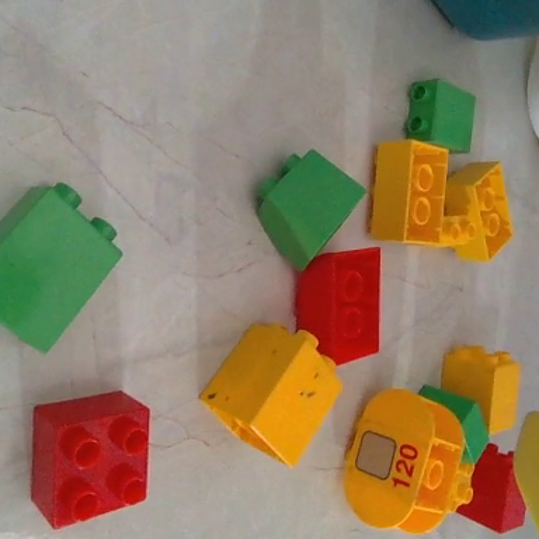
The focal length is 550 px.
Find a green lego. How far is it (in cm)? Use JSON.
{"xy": [441, 112], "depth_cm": 27.9}
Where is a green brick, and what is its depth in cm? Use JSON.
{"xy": [465, 409], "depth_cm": 29.0}
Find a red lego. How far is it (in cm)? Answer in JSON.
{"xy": [91, 440], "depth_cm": 16.1}
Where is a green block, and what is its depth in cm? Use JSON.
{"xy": [44, 260], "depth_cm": 15.7}
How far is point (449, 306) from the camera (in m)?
0.326
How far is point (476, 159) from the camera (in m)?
0.335
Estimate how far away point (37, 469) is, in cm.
17.1
